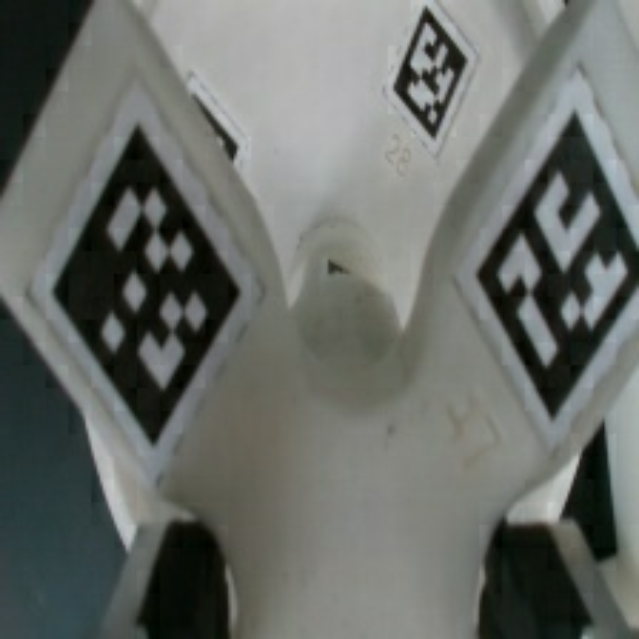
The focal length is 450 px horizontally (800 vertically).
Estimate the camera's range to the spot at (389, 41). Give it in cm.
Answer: 16.9 centimeters
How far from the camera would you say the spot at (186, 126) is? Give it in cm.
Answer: 6.1 centimeters
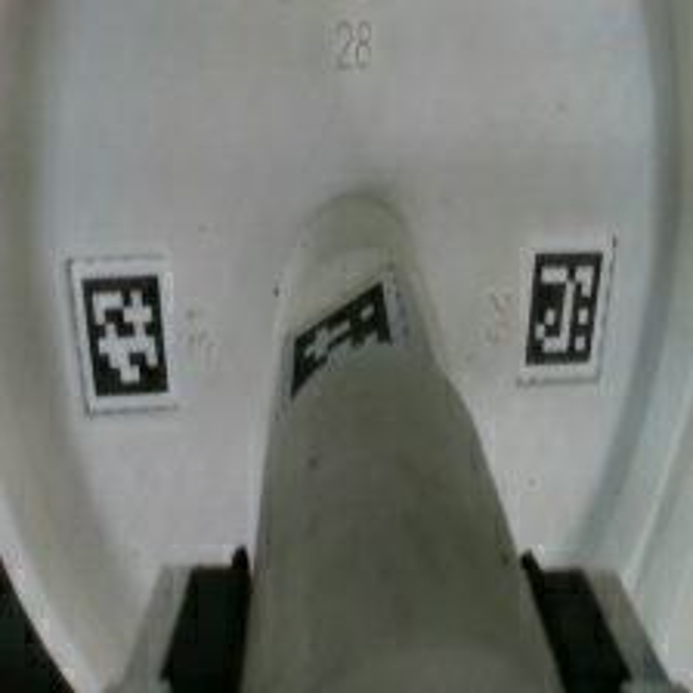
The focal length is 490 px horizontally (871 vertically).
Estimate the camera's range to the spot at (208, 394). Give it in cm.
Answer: 14.2 centimeters
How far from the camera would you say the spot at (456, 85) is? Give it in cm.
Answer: 12.9 centimeters
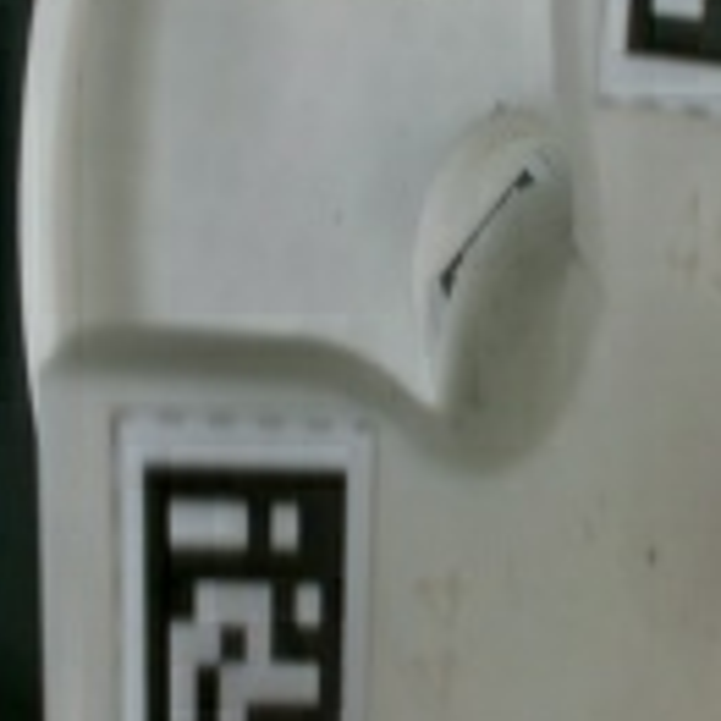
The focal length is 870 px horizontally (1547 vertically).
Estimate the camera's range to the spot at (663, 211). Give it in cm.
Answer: 8.4 centimeters
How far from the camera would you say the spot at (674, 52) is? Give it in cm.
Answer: 8.1 centimeters
